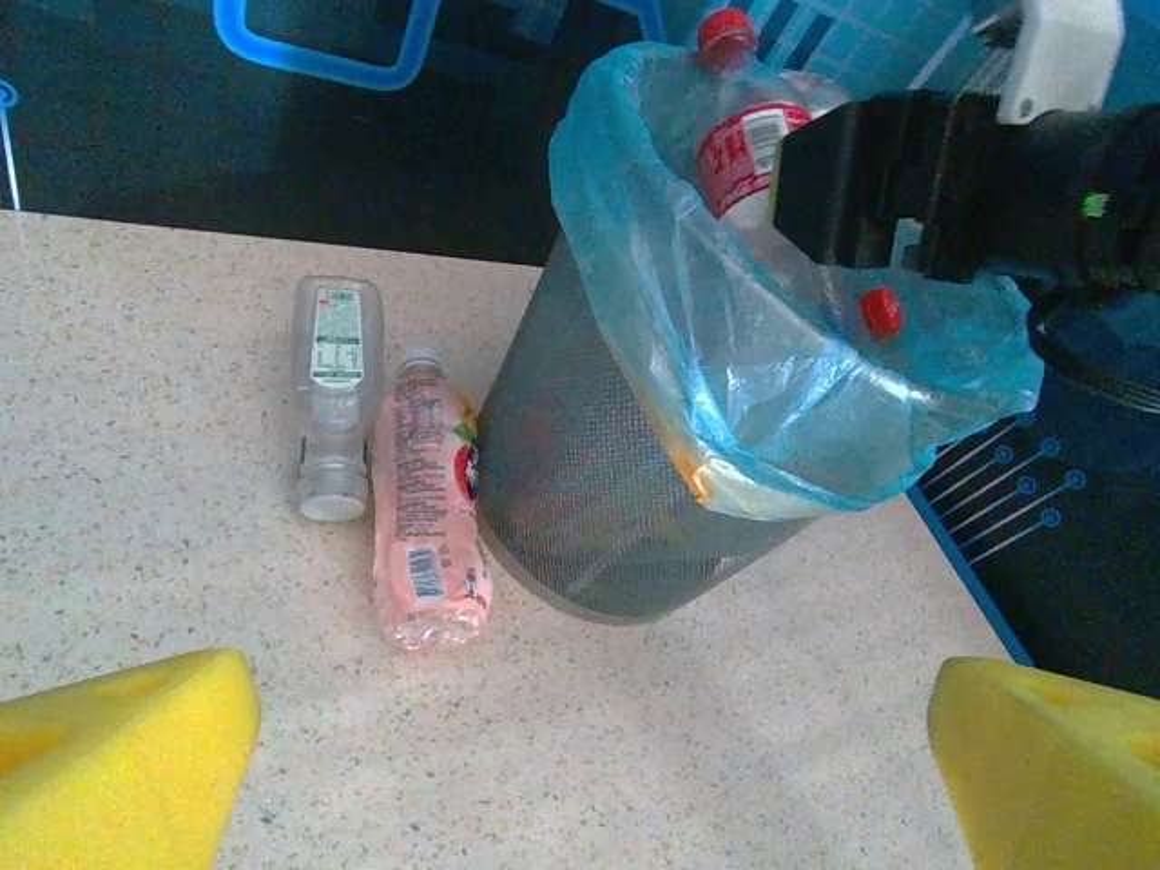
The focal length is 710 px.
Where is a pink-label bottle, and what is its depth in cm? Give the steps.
Position in the image: (432, 579)
Edge pixels: (376, 500), (474, 499)
Apparent size = √((474 − 376)² + (500 − 499)²) = 98 px
Physical size ≈ 5.8 cm
Distance from the camera = focal length × physical size ÷ apparent size = 710 × 5.8 ÷ 98 = 42.0 cm
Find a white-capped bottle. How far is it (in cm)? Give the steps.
Position in the image: (336, 367)
Edge pixels: (338, 278), (338, 521)
Apparent size = 521 − 278 = 243 px
Physical size ≈ 16.4 cm
Distance from the camera = focal length × physical size ÷ apparent size = 710 × 16.4 ÷ 243 = 47.9 cm
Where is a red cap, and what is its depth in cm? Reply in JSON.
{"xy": [727, 35], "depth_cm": 35.1}
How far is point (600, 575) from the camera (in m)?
0.438
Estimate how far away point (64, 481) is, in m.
0.387
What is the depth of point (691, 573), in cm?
42.9
